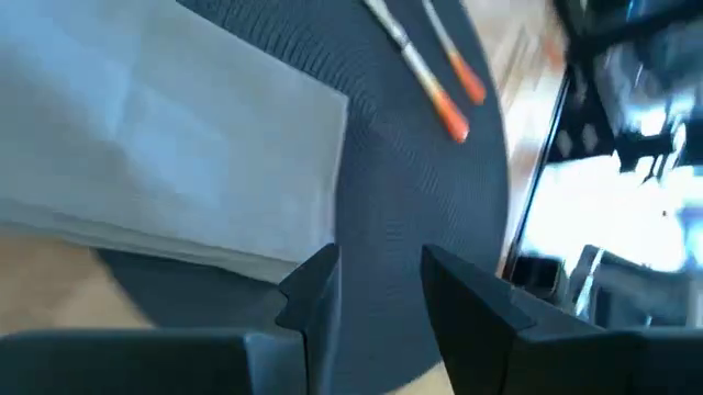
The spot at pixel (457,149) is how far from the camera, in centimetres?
33.4 cm
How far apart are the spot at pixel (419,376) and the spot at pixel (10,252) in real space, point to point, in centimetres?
25.5 cm
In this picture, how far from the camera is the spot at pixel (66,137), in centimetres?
14.7 cm
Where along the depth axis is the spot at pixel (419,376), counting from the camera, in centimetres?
27.2 cm
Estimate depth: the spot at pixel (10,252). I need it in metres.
0.134 m
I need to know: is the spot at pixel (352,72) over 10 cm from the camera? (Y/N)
Y
